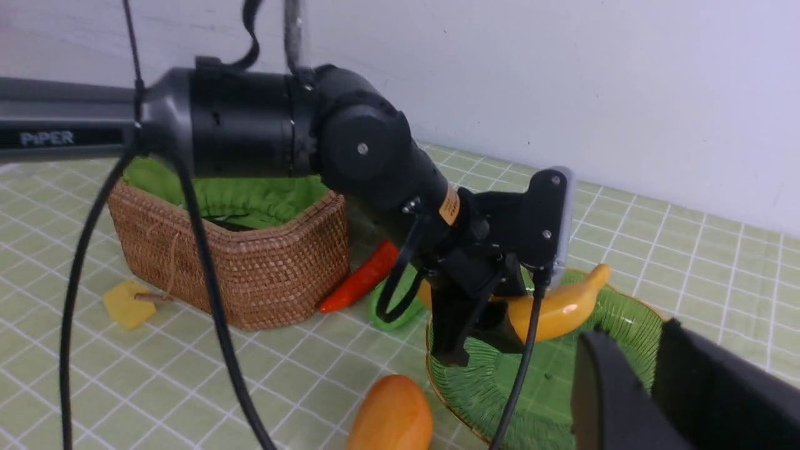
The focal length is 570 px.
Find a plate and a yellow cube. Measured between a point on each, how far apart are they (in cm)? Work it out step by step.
Plate: at (619, 325), depth ≈ 59.0 cm
Yellow cube: at (128, 302), depth ≈ 62.0 cm
Offset in the image plane ≈ 52.3 cm
Depth offset = 62.0 - 59.0 = 3.0 cm
Distance = √(offset in the image plane² + depth offset²) = √(52.3² + 3.0²) = 52.4 cm
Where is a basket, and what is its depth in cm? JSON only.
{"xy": [263, 263], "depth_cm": 55.1}
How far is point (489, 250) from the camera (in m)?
0.386
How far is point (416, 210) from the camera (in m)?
0.359
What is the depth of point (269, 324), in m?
0.607
